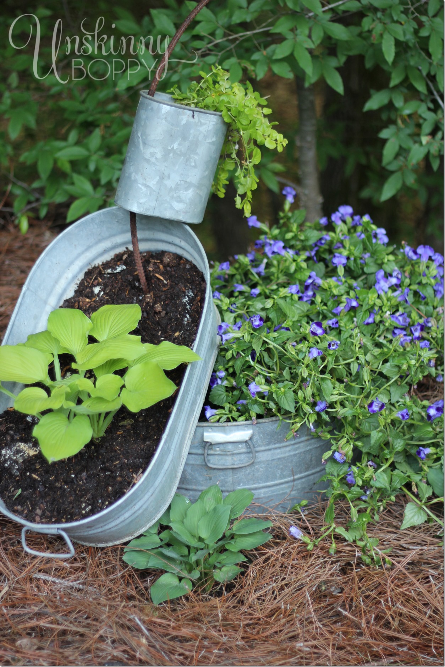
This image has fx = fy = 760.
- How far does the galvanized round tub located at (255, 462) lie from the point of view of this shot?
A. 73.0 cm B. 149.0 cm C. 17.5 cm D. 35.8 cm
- B
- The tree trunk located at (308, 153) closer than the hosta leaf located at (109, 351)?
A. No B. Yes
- A
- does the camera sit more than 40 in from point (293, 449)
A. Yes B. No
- A
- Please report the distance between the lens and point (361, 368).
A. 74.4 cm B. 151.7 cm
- B
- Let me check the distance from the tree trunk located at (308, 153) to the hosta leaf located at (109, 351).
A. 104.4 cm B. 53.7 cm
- A
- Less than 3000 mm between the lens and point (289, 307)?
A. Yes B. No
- A
